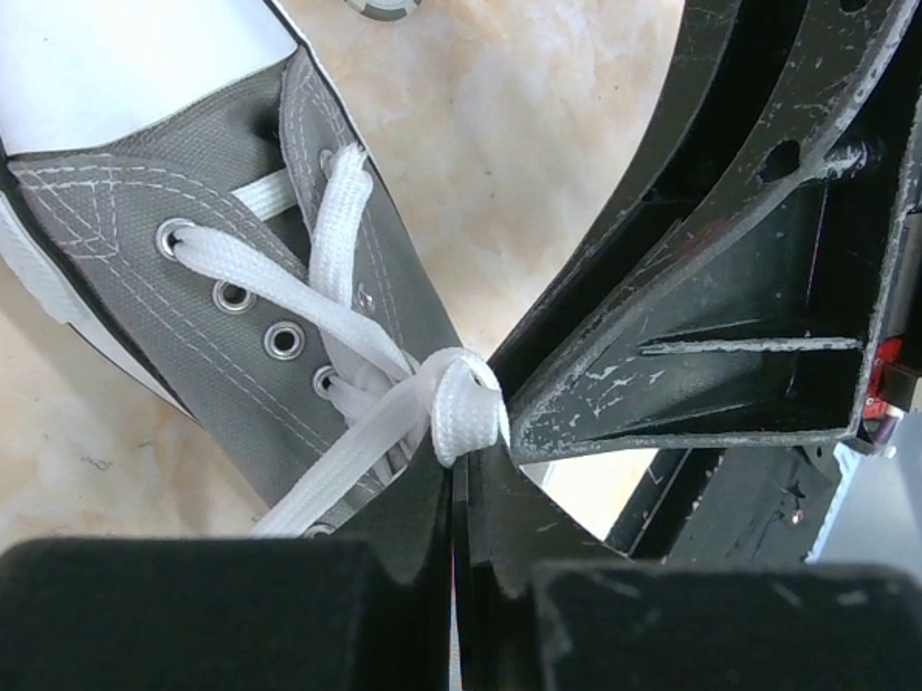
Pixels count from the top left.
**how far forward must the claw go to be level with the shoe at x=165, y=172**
Looks like 3.2 cm.

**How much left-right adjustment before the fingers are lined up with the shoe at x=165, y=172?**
Approximately 6.1 cm left.

